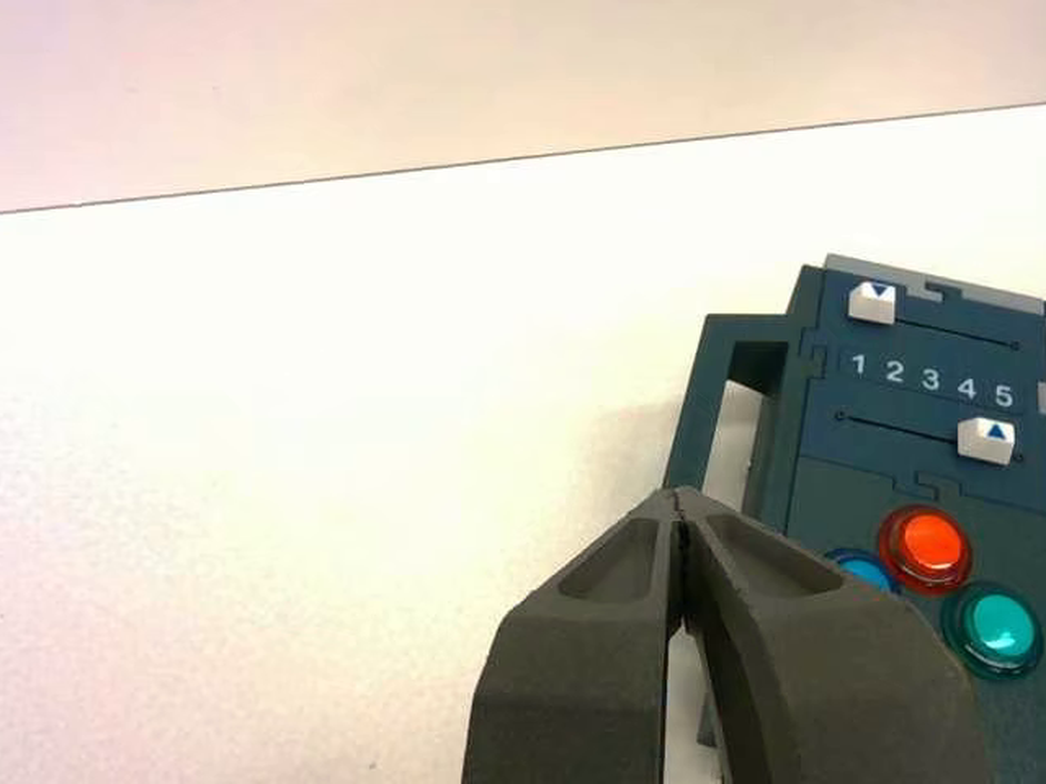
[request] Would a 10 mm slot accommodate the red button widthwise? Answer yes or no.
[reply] No
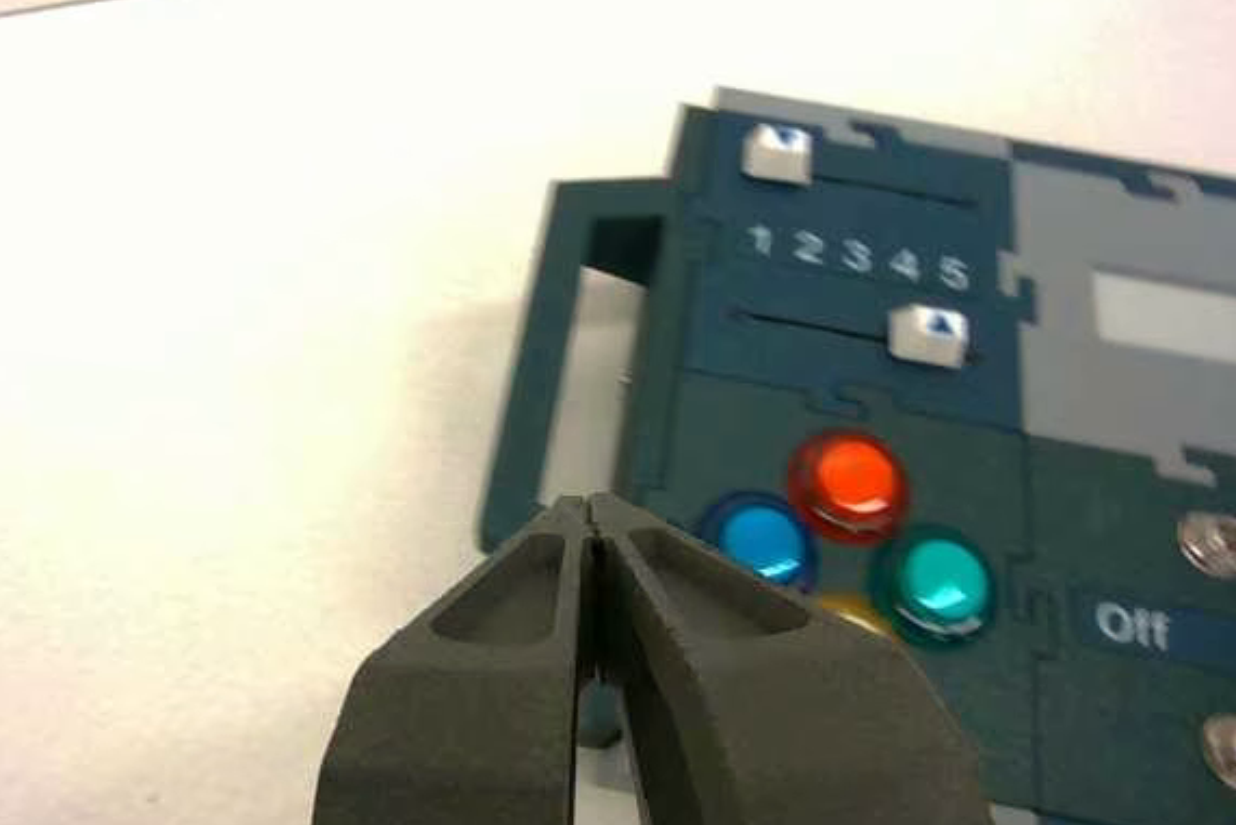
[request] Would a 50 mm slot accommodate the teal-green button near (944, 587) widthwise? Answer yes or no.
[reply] Yes
